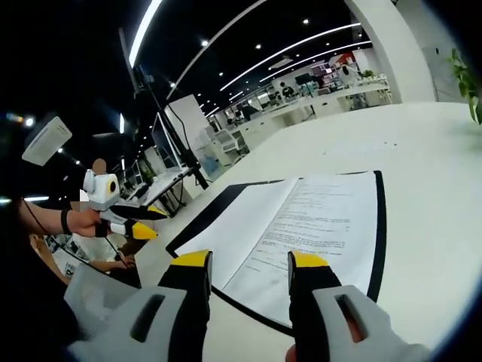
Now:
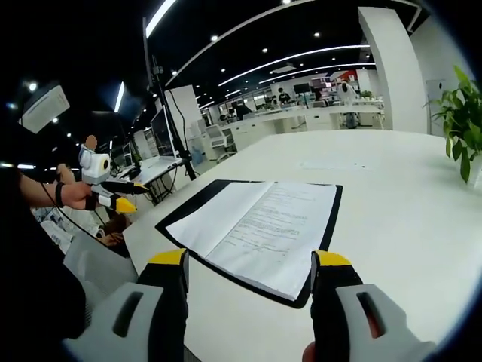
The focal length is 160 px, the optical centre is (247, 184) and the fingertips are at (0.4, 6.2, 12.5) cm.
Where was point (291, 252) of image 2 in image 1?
[341, 274]
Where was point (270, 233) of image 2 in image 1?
[306, 249]
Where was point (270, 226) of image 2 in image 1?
[304, 239]
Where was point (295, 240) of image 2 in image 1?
[341, 255]
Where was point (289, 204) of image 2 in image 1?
[323, 204]
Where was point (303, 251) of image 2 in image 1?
[357, 270]
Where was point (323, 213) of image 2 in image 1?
[369, 211]
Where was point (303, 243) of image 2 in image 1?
[355, 260]
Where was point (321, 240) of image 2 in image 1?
[375, 248]
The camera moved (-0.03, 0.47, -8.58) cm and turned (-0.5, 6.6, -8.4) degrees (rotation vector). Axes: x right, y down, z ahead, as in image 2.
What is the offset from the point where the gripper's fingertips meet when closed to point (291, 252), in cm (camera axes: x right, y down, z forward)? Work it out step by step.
Match in image 1: (341, 274)
Lens distortion: too large to triangulate
Depth by eye ≈ 23.6 cm
Right of the camera ≈ 7.2 cm
Down from the camera ≈ 11.0 cm
Offset = (right, down, depth) − fingertips = (7.2, 11.0, 23.6) − (0.4, 6.2, 12.5) = (6.8, 4.8, 11.1) cm
Would closing now pinch that exact spot? no
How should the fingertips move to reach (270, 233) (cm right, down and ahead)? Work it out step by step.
Match in image 1: (306, 249)
Lens distortion: too large to triangulate
Depth by eye ≈ 29.6 cm
Right of the camera ≈ 4.5 cm
Down from the camera ≈ 9.4 cm
Offset = (right, down, depth) − fingertips = (4.5, 9.4, 29.6) − (0.4, 6.2, 12.5) = (4.1, 3.2, 17.1) cm
Would closing now pinch that exact spot? no
